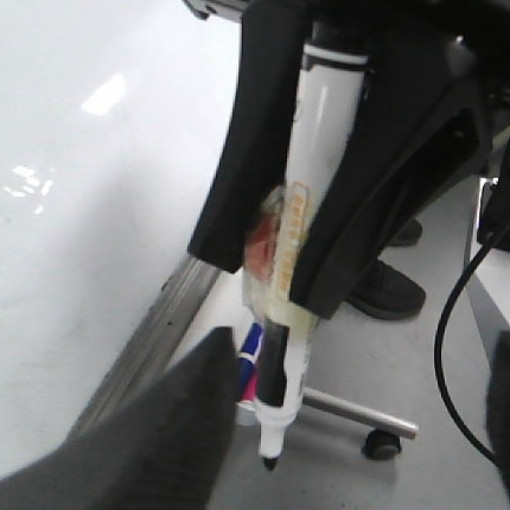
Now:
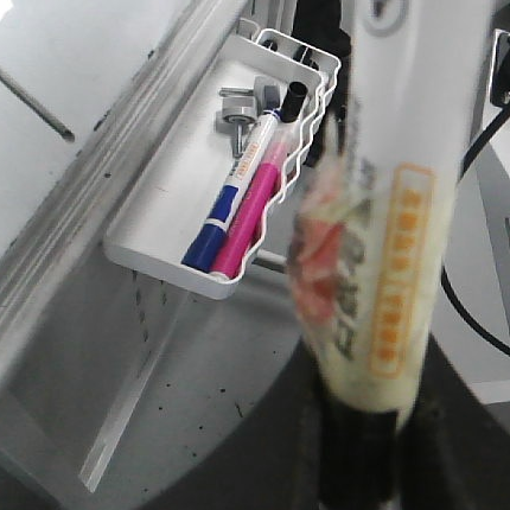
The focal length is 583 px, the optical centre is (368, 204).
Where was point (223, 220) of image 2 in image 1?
[252, 353]
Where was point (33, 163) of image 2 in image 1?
[121, 317]
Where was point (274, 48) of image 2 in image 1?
hidden
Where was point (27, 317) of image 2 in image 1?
hidden
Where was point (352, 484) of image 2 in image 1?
moved
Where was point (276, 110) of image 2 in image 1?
hidden
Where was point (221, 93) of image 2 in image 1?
hidden
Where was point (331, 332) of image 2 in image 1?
moved
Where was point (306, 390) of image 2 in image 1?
on the gripper
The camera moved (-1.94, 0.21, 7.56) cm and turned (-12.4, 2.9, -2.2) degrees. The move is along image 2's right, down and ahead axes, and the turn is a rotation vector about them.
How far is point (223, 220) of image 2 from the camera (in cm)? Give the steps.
Same point in image 1: (252, 353)
Lens distortion: small
Without the rotation = (252, 353) rotated by (12.4, -2.9, 2.2) degrees = (222, 220)
Disparity in x = 222 - 223 = -1 px, too small to triangulate
Estimated depth ≈ 36.7 cm
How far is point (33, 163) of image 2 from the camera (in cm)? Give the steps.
Same point in image 1: (121, 317)
Lens distortion: small
Without the rotation = (121, 317) rotated by (12.4, -2.9, 2.2) degrees = (88, 180)
Disparity in x = 88 - 33 = 55 px
Pixels from centre = 88 - 368 = -280 px
Depth = (focal length × move right - pixels from centre × move ahead) / disparity = (583 × (-1.94) - (-280) × 7.56) / 55 = (-1131.02 - (-2116.8)) / 55 = 985.78 / 55 = 17.9 cm
